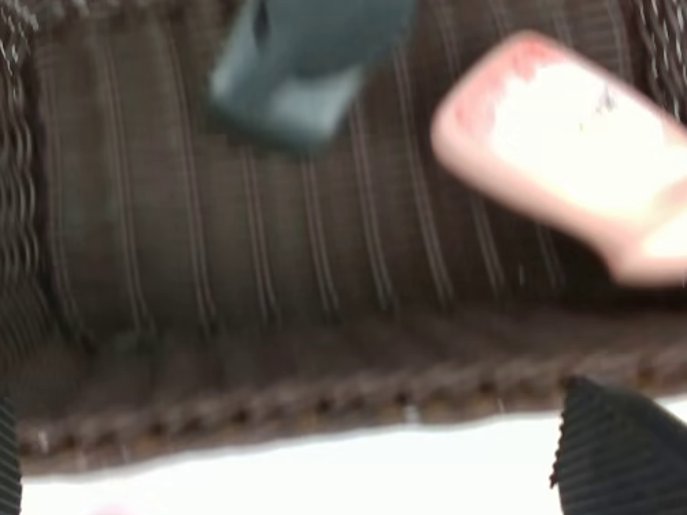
**Question:** Tell me the sideways distance I'd have to cover to line up with the pink white-capped bottle.
**Answer:** right: 93 millimetres

**Question:** Moving forward 80 millimetres along where it's aimed, does the hand stay short of the pink white-capped bottle?
**Answer:** yep

